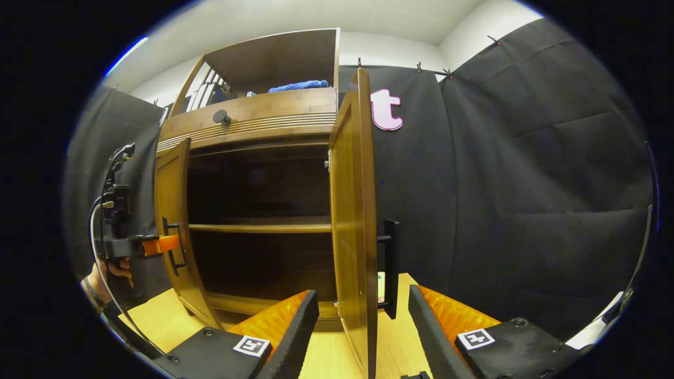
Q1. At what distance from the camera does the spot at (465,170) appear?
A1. Close to 90.0 cm.

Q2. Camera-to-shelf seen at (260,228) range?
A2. Close to 43.7 cm.

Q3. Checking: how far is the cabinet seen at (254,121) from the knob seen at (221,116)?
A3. approx 9.0 cm

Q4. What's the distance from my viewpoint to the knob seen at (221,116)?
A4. Depth: 40.9 cm.

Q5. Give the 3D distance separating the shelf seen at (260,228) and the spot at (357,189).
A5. About 33.8 cm, straight-line.

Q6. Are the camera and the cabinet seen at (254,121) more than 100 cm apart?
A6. no

